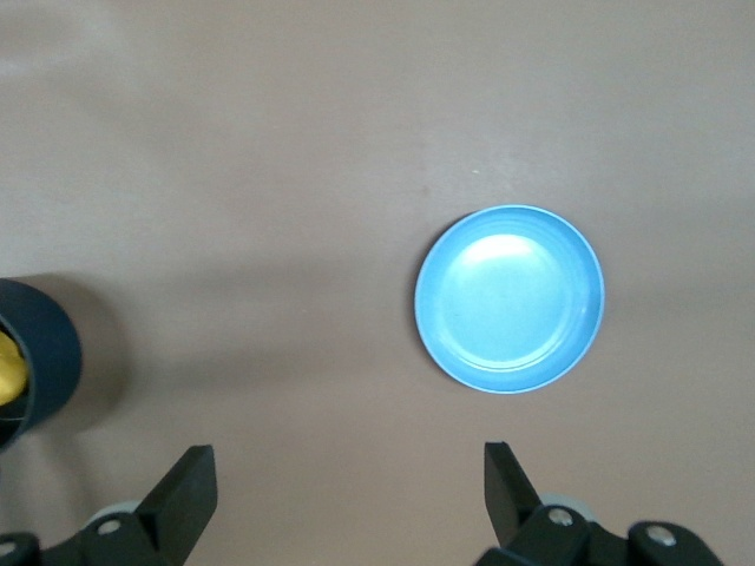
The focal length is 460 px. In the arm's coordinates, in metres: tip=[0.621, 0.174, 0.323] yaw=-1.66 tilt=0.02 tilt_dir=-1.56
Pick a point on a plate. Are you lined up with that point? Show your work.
Plate: at (510, 295)
Where the gripper would land: (360, 306)
Offset right in the picture: about 0.159 m
Offset up in the picture: about 0.010 m
Picture right, in the arm's axes = (cos(yaw), sin(yaw)) = (cos(-1.66), sin(-1.66)) = (-0.089, -0.996)
Picture up, in the arm's axes = (-sin(yaw), cos(yaw)) = (0.996, -0.089)
Move = offset right * picture right + offset up * picture up = 0.159 * (-0.089, -0.996) + 0.010 * (0.996, -0.089) = (-0.004, -0.159) m
Target = tip + move = (0.621, 0.174) + (-0.004, -0.159) = (0.617, 0.015) m
Distance to move = sqrt((-0.004)^2 + (-0.159)^2) = 0.159 m
Lined up (within 0.02 m)? 0.159 >= 0.02, so no
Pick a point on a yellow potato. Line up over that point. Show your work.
Yellow potato: at (14, 372)
Where the gripper would land: (360, 306)
Offset right in the picture: about -0.324 m
Offset up in the picture: about -0.046 m
Picture right, in the arm's axes = (cos(yaw), sin(yaw)) = (cos(-1.66), sin(-1.66)) = (-0.089, -0.996)
Picture up, in the arm's axes = (-sin(yaw), cos(yaw)) = (0.996, -0.089)
Move = offset right * picture right + offset up * picture up = -0.324 * (-0.089, -0.996) + (-0.046) * (0.996, -0.089) = (-0.017, 0.327) m
Target = tip + move = (0.621, 0.174) + (-0.017, 0.327) = (0.604, 0.501) m
Distance to move = sqrt((-0.017)^2 + 0.327^2) = 0.327 m
Already lined up (within 0.02 m)? 0.327 >= 0.02, so no
